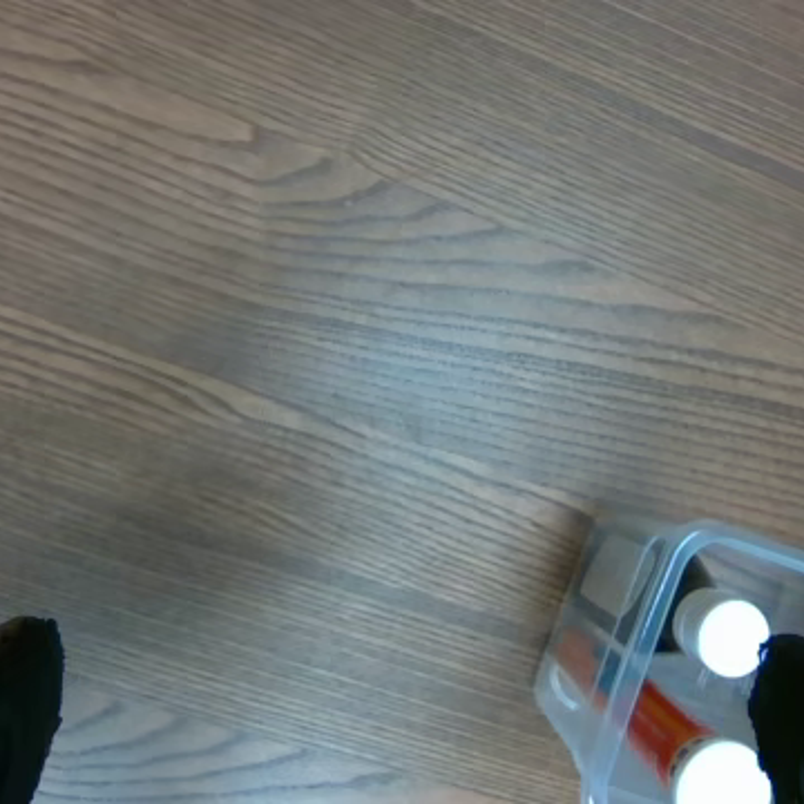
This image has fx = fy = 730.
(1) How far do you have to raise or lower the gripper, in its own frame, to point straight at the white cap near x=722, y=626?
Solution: down by 123 mm
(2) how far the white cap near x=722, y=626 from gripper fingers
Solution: about 221 mm
